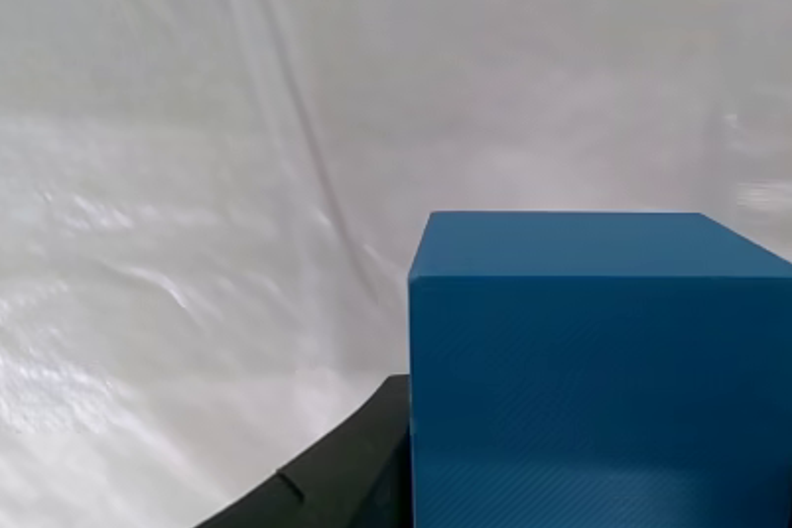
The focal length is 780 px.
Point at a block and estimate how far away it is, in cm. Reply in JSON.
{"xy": [609, 359], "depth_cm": 7.9}
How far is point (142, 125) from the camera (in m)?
0.164
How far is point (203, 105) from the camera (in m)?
0.164
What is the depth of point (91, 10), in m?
0.158
